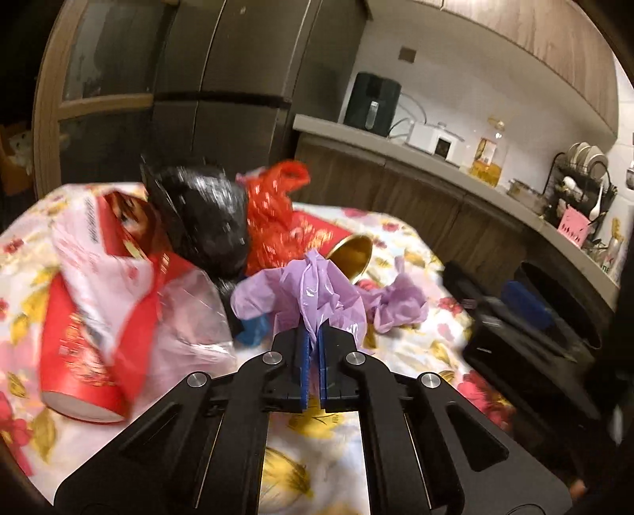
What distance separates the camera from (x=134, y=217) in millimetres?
126

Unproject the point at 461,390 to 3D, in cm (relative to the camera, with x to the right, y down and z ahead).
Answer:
(13.5, 12.6, 16.3)

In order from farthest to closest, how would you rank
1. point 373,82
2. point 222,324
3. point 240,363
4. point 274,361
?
1. point 373,82
2. point 240,363
3. point 222,324
4. point 274,361

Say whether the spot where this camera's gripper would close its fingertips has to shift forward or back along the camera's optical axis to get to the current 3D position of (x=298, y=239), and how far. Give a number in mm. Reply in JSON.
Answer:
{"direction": "forward", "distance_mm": 74}

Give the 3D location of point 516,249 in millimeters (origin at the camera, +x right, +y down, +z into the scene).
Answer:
(756, -10, 669)

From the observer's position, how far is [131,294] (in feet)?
0.30

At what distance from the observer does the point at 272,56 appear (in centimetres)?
56.2

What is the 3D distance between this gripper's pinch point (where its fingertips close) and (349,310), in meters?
0.02

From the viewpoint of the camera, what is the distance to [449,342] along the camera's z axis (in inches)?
8.46

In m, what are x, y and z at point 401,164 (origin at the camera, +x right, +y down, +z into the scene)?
(0.287, -0.285, 0.721)

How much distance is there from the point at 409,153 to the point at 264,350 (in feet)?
2.42

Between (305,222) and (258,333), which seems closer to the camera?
(258,333)

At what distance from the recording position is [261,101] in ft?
2.12

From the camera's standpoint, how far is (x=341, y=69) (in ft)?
3.00

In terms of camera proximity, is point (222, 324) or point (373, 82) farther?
point (373, 82)

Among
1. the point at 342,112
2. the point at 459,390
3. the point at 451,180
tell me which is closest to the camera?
the point at 459,390

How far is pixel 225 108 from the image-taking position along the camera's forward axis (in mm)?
687

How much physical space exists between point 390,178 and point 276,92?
46.3cm

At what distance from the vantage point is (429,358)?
0.18 metres

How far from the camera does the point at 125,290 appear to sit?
87 millimetres

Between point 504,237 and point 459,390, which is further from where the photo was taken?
point 504,237

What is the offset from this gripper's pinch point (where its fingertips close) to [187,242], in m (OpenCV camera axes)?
(-0.076, -0.041, 0.001)

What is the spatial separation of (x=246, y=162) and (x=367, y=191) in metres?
0.42

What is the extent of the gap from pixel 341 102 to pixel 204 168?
124.5 cm

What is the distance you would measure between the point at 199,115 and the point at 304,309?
36.46 inches

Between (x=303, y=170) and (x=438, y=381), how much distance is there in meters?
0.21

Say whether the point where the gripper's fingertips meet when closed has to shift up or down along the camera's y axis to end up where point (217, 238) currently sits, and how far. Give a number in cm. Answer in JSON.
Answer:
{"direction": "up", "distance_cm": 4.3}
